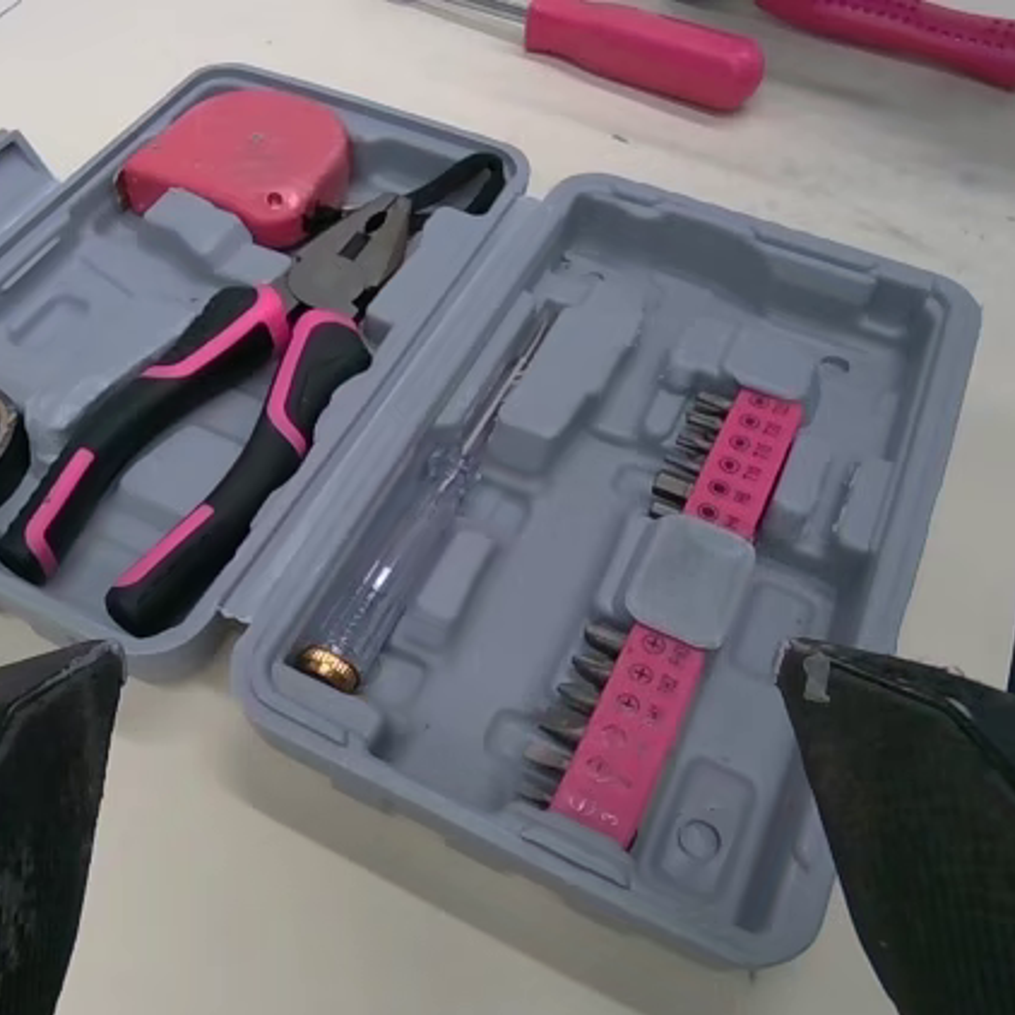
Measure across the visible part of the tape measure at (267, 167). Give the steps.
True size ≈ 6.2 cm
Edges: (155, 137), (345, 188)
Size in pixels = √((345 - 155)² + (188 - 137)²) = 197 px
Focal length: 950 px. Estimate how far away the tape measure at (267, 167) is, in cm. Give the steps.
Distance from the camera = focal length · true size / size in pixels = 950 · 6.2 / 197 = 29.9 cm
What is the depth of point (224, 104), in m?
0.302
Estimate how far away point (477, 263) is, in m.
0.263
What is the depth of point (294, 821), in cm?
19.5
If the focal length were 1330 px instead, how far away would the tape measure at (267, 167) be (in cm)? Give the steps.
Distance from the camera = focal length · true size / size in pixels = 1330 · 6.2 / 197 = 41.9 cm
